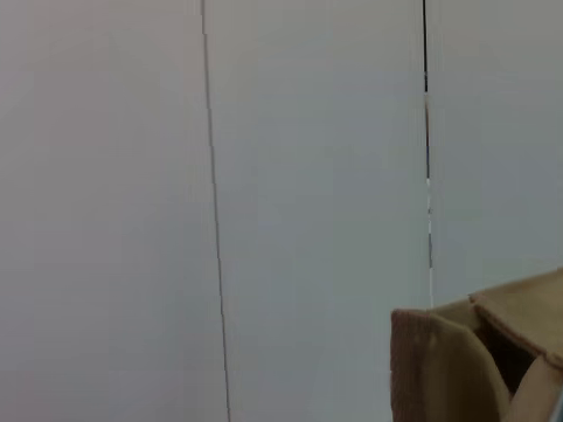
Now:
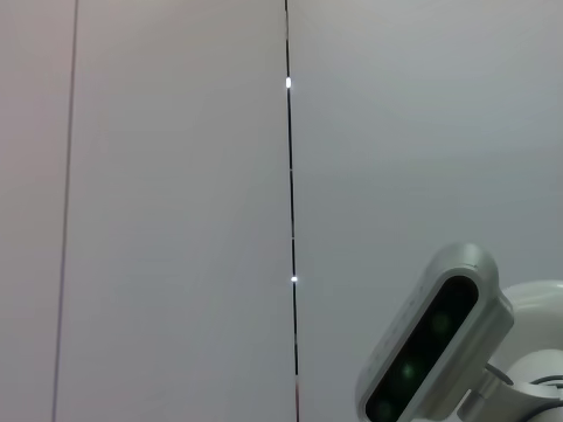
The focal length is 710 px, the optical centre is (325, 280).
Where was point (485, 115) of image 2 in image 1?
out of view
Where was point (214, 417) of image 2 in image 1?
[350, 116]
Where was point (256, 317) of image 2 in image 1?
[387, 17]
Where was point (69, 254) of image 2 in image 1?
out of view
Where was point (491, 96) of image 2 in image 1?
out of view
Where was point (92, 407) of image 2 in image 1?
[242, 94]
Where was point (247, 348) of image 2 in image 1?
[379, 50]
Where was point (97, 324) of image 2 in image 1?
[239, 12]
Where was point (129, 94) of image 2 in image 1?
out of view
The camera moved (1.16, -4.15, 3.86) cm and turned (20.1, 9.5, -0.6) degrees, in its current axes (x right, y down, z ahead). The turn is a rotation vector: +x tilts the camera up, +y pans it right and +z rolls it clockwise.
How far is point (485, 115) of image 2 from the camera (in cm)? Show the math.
Same point in image 1: out of view, so can't triangulate
Estimated depth ≈ 83.9 cm
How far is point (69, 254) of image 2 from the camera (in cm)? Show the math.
Same point in image 1: out of view, so can't triangulate
Estimated depth ≈ 52.8 cm
